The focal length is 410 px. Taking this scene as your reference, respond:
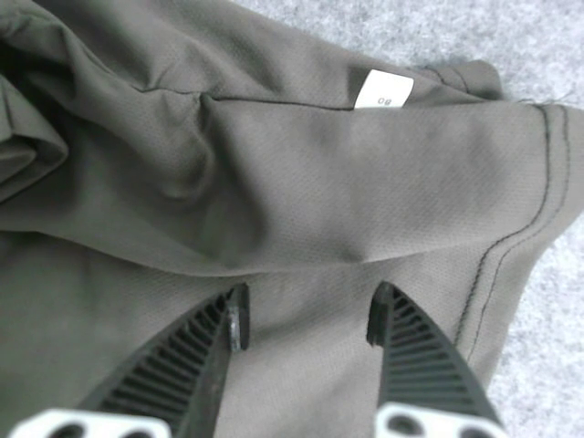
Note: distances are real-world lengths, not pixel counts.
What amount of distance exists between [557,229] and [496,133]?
41mm

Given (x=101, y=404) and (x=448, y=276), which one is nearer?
(x=101, y=404)

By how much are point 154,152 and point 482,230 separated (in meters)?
0.11

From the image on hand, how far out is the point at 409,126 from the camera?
141 mm

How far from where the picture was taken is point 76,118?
14.6 centimetres

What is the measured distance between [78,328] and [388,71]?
0.478 ft

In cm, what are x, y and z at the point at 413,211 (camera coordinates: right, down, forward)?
(3.8, -0.3, 13.4)

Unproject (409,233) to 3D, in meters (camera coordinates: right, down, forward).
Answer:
(0.036, 0.005, 0.134)

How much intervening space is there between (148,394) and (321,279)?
82 millimetres

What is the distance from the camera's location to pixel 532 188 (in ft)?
0.44

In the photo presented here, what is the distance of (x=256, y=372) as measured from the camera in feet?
0.51

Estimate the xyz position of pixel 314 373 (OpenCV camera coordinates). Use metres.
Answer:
(0.006, 0.059, 0.156)

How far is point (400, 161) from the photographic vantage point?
0.14 m

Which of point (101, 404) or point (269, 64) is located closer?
point (101, 404)

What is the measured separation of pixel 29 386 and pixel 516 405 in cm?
18.2

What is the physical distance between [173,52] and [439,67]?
98 millimetres

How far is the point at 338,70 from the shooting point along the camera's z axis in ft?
0.49

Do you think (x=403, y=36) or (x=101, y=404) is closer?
(x=101, y=404)

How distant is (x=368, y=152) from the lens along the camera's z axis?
13.9 centimetres

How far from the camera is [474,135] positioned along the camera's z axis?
0.447ft

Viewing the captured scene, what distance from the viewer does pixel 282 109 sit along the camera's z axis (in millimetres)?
146
